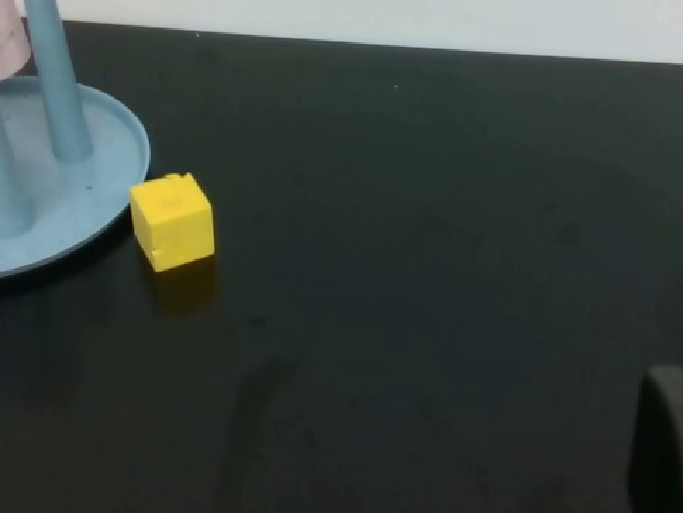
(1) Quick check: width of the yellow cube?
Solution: The estimated width of the yellow cube is 1.7 in.
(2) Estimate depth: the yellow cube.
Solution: The camera is separated from the yellow cube by 17.3 in.
